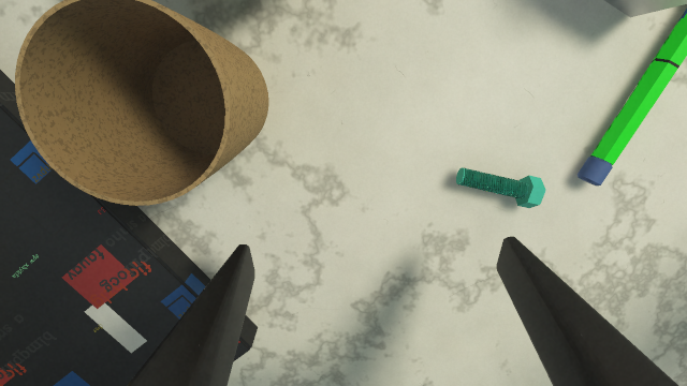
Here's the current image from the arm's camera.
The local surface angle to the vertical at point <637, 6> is 0°.
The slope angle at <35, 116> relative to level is 90°.
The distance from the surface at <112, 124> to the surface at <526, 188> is 6.4 inches.
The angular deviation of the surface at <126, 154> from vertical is 1°.
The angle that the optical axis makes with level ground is 74°.
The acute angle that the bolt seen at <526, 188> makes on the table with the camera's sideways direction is 13°.
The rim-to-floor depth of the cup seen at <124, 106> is 2.6 inches.
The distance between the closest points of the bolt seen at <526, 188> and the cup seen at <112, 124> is 3.4 inches.
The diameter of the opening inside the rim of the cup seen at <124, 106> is 1.9 inches.
